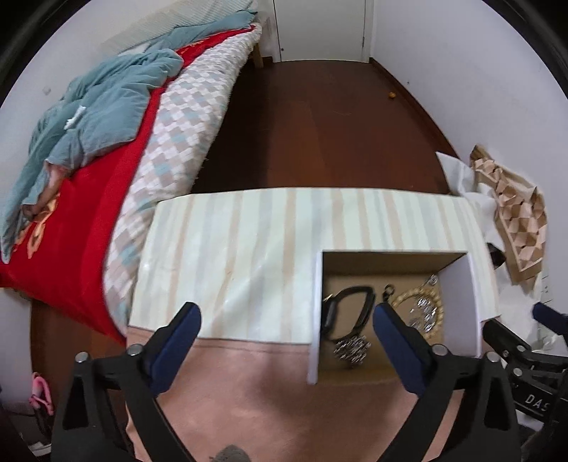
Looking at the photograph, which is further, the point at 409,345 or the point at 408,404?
the point at 408,404

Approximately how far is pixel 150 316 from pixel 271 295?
0.588 ft

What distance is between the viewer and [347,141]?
0.992 metres

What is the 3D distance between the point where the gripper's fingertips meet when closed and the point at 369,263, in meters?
0.128

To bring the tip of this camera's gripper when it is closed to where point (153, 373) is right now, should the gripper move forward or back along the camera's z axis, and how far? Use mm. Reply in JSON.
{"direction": "back", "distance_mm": 71}

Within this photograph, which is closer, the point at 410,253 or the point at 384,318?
the point at 384,318

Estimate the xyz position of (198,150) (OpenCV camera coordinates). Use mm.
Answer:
(-189, -196, 415)

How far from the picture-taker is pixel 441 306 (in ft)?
0.727

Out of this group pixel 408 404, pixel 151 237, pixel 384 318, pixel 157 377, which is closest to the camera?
pixel 157 377

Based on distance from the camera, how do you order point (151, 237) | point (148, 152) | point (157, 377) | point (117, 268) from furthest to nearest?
1. point (148, 152)
2. point (151, 237)
3. point (117, 268)
4. point (157, 377)

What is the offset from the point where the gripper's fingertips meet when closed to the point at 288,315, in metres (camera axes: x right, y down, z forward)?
(0.003, 0.052, 0.114)

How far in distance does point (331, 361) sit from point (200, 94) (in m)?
0.675

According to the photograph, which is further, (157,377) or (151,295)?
(151,295)

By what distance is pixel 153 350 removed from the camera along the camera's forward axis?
68mm

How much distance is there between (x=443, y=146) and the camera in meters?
0.914

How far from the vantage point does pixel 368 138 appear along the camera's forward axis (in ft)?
3.275

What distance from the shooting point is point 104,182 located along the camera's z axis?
0.986 ft

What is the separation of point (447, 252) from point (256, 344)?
9.41 inches

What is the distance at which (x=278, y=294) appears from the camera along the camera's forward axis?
0.254 meters

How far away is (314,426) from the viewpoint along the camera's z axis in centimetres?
18.3

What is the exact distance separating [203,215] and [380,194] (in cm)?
27.1

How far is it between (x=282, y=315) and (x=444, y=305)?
0.211m

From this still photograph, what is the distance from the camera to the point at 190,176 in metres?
0.399

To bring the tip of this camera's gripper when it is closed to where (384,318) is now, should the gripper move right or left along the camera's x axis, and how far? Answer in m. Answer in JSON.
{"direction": "right", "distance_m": 0.051}

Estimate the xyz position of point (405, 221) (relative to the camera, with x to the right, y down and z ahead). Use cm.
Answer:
(17.5, -2.8, 28.3)

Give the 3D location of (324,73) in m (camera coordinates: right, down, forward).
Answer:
(0.322, -1.379, 1.388)

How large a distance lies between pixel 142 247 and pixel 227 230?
0.148m
